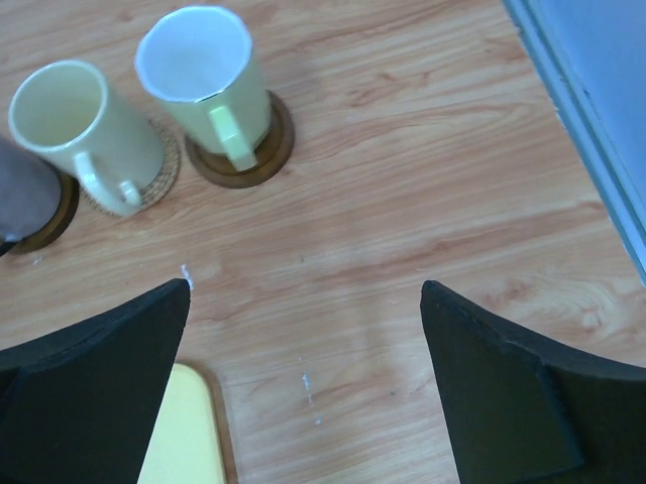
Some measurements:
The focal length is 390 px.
Estimate the distance between the camera and the pale-green mug at (202, 72).
Around 31.0 cm.
Compute the norm of the vector from the pale-green mug at (202, 72) to the point at (94, 338).
Around 27.4 cm.
From this vantage point, how far off is the point at (141, 427)?
Around 11.1 cm.
Checking: how far is the point at (311, 420) from my camera right now?
Around 31.8 cm.
If I'm looking through this camera, how far away is the point at (94, 338)?
Around 8.9 cm.
